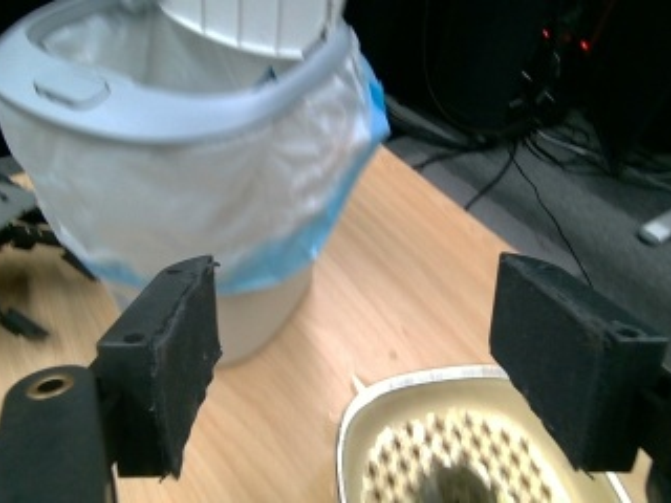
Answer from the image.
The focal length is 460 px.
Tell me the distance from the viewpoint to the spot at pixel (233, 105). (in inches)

8.8

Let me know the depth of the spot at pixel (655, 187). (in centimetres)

176.0

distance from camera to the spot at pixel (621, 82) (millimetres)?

1627

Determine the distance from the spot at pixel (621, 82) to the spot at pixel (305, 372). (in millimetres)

1744

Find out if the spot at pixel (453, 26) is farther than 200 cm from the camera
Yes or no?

No.

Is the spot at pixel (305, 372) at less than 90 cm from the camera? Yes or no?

Yes.

